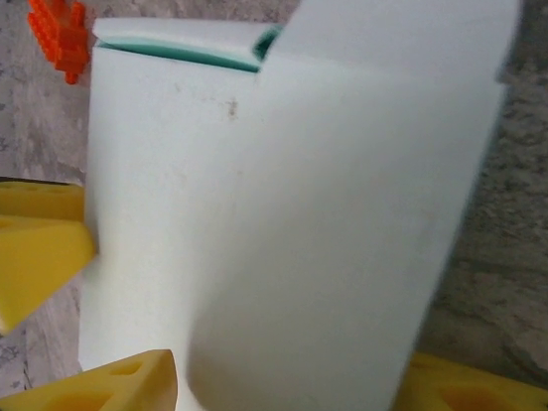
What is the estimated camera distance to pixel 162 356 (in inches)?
3.31

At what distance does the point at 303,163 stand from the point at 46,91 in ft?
1.380

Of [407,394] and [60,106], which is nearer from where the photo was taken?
[407,394]

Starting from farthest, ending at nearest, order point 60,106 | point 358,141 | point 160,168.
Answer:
1. point 60,106
2. point 160,168
3. point 358,141

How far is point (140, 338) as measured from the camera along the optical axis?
0.129 metres

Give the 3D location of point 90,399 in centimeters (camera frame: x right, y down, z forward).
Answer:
(-3.4, 3.6, 7.0)

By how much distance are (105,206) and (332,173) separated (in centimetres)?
10.2

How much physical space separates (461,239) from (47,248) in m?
0.128

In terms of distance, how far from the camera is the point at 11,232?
0.123 m

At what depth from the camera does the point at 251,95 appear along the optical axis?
8.3 centimetres

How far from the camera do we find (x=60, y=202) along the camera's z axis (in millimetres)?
171

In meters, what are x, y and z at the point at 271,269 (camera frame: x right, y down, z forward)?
(-0.001, 0.013, 0.081)

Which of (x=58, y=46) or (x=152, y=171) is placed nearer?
(x=152, y=171)

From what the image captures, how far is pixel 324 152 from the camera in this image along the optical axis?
0.072 m

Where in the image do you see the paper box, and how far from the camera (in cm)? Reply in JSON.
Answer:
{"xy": [277, 229], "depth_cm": 7.9}

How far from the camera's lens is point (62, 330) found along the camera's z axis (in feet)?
1.297

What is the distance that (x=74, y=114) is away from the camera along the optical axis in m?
0.319

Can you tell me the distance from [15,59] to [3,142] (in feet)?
0.444
